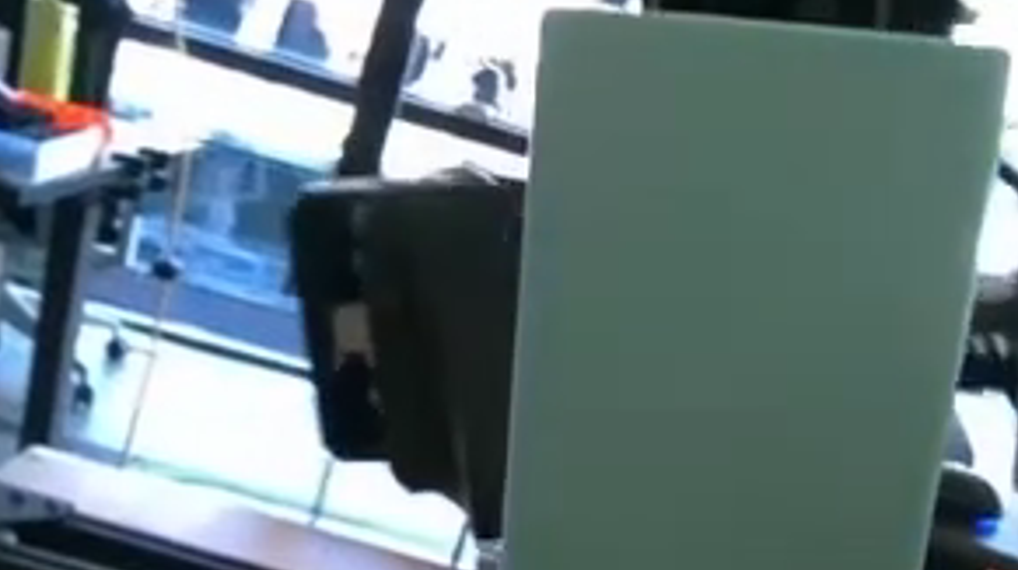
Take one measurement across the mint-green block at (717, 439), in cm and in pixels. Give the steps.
Real span ~ 3.0 cm
Edges: (513, 420), (938, 460)
Span in the image = sqrt((938 - 513)**2 + (460 - 420)**2) = 427 px
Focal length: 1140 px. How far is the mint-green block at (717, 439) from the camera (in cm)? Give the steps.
Distance = focal length * real span / span in the image = 1140 * 3.0 / 427 = 8.0 cm
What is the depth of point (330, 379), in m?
0.24
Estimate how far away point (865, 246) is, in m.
0.08
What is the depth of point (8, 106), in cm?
175.9
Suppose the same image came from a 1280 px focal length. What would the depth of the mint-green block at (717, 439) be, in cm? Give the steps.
Distance = focal length * real span / span in the image = 1280 * 3.0 / 427 = 9.0 cm
